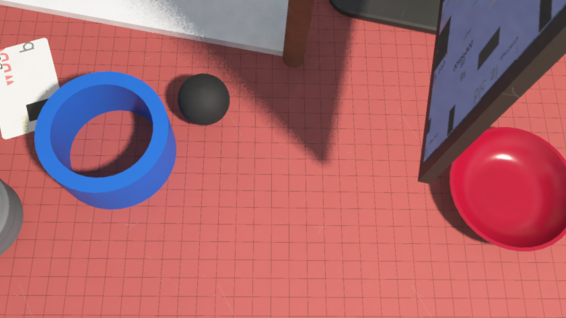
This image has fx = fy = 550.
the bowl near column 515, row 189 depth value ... 46 centimeters
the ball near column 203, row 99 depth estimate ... 43 centimeters
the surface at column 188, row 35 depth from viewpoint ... 49 centimeters
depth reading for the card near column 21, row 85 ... 47 centimeters
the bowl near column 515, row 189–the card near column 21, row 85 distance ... 43 centimeters
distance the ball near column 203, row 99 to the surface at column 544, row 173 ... 29 centimeters
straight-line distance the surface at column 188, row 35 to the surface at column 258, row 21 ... 6 centimeters
